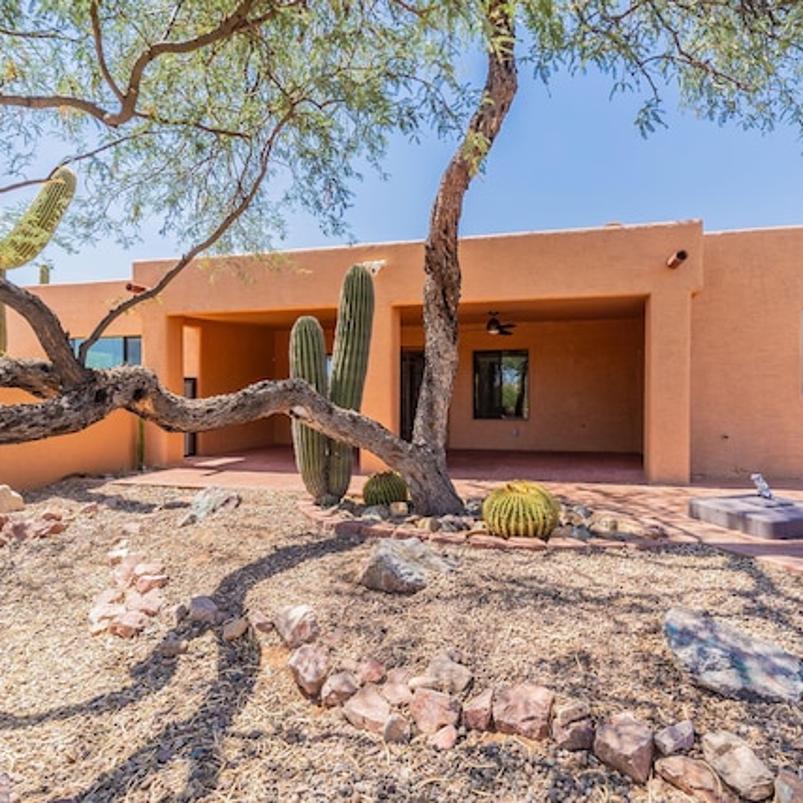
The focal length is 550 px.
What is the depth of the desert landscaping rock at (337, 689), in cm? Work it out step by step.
Edge pixels: (320, 704), (354, 675)
Real span ≈ 22.5 cm
Apparent span = sqrt((354 - 320)^2 + (704 - 675)^2) = 45 px
Depth = focal length * real span / apparent span = 550 * 22.5 / 45 = 275.0 cm
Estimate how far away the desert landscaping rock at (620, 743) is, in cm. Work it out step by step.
Edge pixels: (630, 713), (630, 779)
Real span ≈ 28.0 cm
Apparent span = 779 - 713 = 66 px
Depth = focal length * real span / apparent span = 550 * 28.0 / 66 = 233.3 cm
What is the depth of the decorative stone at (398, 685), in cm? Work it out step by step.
Edge pixels: (397, 667), (397, 706)
Real span ≈ 19.7 cm
Apparent span = 706 - 667 = 39 px
Depth = focal length * real span / apparent span = 550 * 19.7 / 39 = 277.8 cm
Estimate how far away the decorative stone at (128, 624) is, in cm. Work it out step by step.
Edge pixels: (109, 623), (147, 623)
Real span ≈ 25.5 cm
Apparent span = 147 - 109 = 38 px
Depth = focal length * real span / apparent span = 550 * 25.5 / 38 = 369.1 cm
